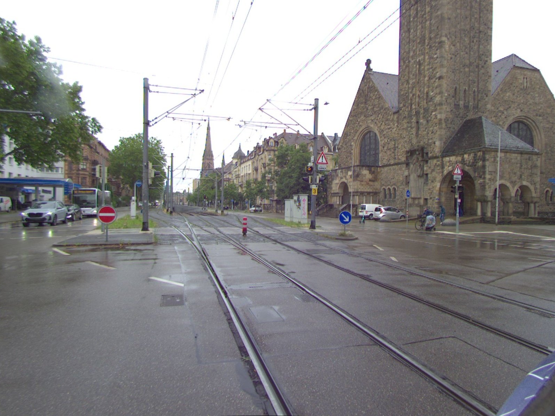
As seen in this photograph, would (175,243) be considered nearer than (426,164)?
Yes

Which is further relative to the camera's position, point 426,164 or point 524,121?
point 524,121

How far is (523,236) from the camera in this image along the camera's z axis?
22.0m

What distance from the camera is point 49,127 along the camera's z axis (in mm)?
44743

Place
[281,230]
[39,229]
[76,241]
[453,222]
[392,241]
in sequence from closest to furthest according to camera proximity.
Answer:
[76,241], [392,241], [281,230], [39,229], [453,222]

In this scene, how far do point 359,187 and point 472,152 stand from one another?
14928 millimetres

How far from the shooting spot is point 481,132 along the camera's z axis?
34.4 m

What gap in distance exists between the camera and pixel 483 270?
8.32 m

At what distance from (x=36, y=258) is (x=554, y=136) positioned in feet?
184

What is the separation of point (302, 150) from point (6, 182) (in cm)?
4882

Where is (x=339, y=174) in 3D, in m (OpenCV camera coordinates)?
(8.96, -4.74, 50.56)

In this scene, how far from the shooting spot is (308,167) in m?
20.2

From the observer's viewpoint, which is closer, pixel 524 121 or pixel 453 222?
pixel 453 222

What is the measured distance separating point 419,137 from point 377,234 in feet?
86.2

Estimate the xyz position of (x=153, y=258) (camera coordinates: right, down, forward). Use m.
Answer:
(-3.38, 1.31, 9.23)

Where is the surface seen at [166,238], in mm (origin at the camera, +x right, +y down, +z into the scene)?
(-4587, 1212, 14022)

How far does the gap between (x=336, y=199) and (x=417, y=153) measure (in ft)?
45.9

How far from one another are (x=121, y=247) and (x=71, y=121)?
32871mm

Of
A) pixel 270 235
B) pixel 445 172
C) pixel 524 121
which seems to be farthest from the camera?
pixel 524 121

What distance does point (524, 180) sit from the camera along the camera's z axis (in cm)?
3371

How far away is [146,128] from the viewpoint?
55.7 feet

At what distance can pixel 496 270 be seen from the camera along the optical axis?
27.7 feet

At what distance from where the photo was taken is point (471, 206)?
129 feet
